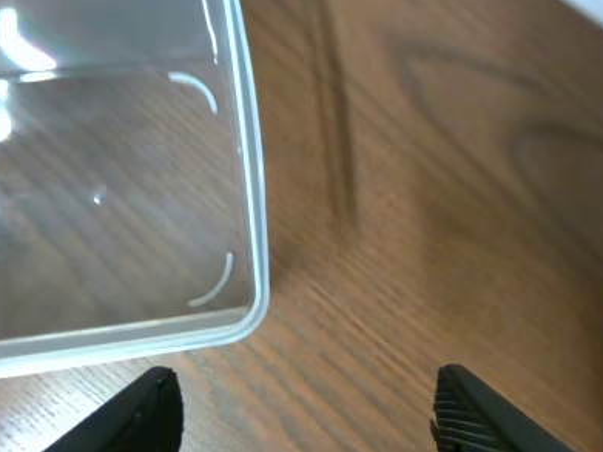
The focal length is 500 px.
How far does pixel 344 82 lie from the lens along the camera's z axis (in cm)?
32.2

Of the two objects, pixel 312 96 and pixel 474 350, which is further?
pixel 312 96

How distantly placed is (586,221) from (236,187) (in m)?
0.22

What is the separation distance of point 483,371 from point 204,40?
0.26m

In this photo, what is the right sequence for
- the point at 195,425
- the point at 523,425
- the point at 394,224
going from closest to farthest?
the point at 523,425
the point at 195,425
the point at 394,224

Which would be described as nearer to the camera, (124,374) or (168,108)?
(124,374)

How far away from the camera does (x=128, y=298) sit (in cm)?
29.3

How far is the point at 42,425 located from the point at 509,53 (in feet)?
1.20

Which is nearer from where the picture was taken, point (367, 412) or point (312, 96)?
point (367, 412)

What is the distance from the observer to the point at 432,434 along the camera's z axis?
0.29 meters

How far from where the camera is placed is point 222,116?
31.4 cm

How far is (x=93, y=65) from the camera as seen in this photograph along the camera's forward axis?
31.6 cm

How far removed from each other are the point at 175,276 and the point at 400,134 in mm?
164

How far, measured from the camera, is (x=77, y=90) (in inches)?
12.32

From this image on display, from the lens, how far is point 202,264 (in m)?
0.30

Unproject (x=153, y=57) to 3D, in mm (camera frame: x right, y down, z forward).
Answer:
(-95, -108, 319)

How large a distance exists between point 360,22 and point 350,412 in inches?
9.66

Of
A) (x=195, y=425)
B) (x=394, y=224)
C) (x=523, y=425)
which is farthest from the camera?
(x=394, y=224)

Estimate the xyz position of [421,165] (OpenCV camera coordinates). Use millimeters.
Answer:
(75, -38, 314)

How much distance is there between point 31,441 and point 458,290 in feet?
0.85

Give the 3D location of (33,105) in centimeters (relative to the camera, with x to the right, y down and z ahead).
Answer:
(-16.8, -7.5, 31.0)

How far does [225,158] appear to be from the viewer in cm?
31.0

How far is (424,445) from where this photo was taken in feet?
0.94
